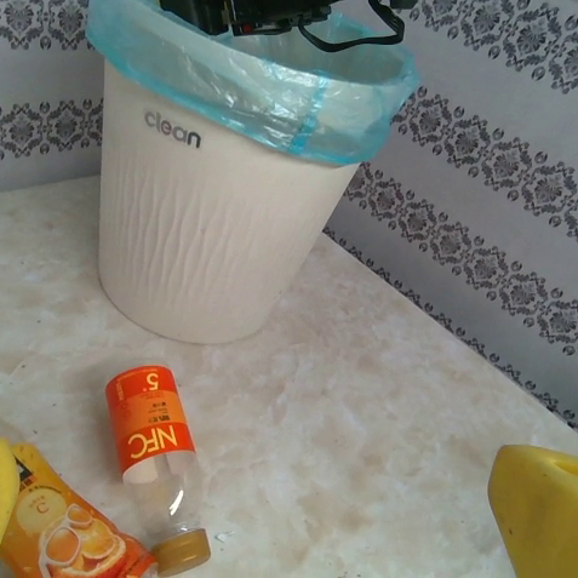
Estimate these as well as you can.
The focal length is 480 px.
From the look of it, the bottle at (150, 433) is 0.355 m from the camera.
Aligning the TCP with the bottle at (150, 433) requires a shift to the left.
Weighing the light teal bag at (284, 89) against the bin at (196, 239), the one closer to the hand is the light teal bag.
